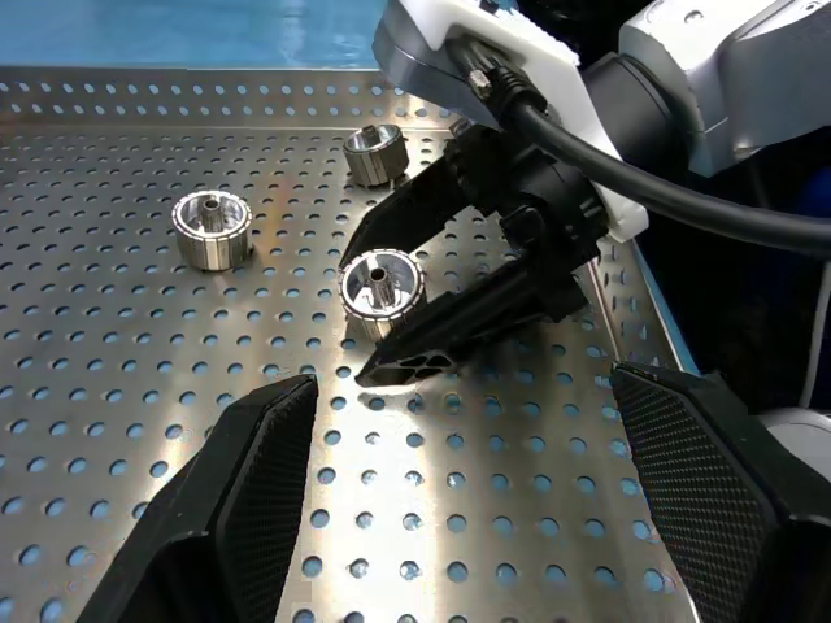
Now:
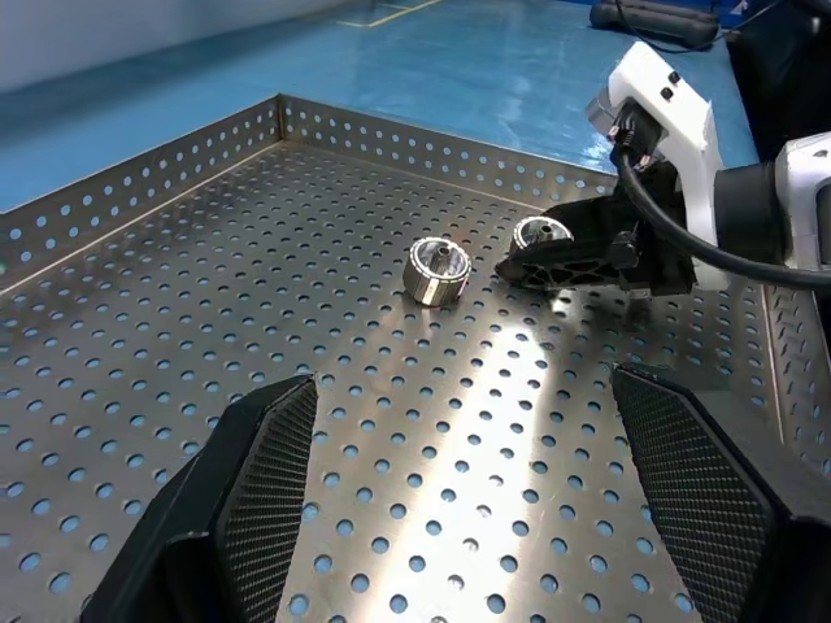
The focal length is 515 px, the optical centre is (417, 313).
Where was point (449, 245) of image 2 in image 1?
[217, 196]
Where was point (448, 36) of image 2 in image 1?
out of view
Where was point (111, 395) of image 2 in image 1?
out of view
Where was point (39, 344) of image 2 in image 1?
out of view
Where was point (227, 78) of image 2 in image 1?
out of view
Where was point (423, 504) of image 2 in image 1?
hidden
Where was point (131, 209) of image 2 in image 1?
out of view
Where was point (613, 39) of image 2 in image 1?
out of view
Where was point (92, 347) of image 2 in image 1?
out of view
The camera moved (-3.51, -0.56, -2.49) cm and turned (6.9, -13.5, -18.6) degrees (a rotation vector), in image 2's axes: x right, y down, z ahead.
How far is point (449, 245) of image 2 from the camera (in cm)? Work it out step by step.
Same point in image 1: (217, 196)
Lens distortion: small
With the camera's turn undone = (217, 196) rotated by (-6.9, 13.5, 18.6) degrees = (382, 229)
Disparity in x = 382 - 449 = -67 px
Pixels from centre = 382 - 417 = -35 px
Depth = (focal length * move right - pixels from centre * move ahead) / disparity = (515 * (-3.51) - (-35) * (-2.49)) / (-67) = (-1807.65 - 87.15) / (-67) = -1894.8 / (-67) = 28.3 cm
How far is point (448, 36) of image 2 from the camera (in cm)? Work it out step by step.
Same point in image 1: out of view, so can't triangulate
Estimated depth ~ 74.0 cm
